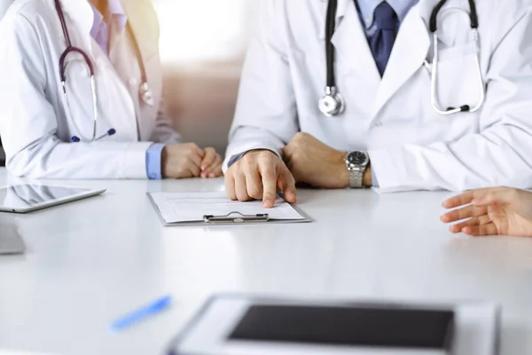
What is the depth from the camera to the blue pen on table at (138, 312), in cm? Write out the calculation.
Edge pixels: (111, 328), (171, 298)
Physical span across the line of sight ≈ 6.8 cm
Span in pixels = √((171 − 111)² + (328 − 298)²) = 67 px
Focal length ≈ 680 px
Distance from the camera = focal length × physical span / span in pixels = 680 × 6.8 / 67 = 69.0 cm
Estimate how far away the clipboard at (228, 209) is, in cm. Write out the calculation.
Edge pixels: (155, 209), (297, 207)
Physical span across the line of sight ≈ 23.4 cm
Span in pixels = √((297 − 155)² + (209 − 207)²) = 142 px
Distance from the camera = focal length × physical span / span in pixels = 680 × 23.4 / 142 = 112.1 cm
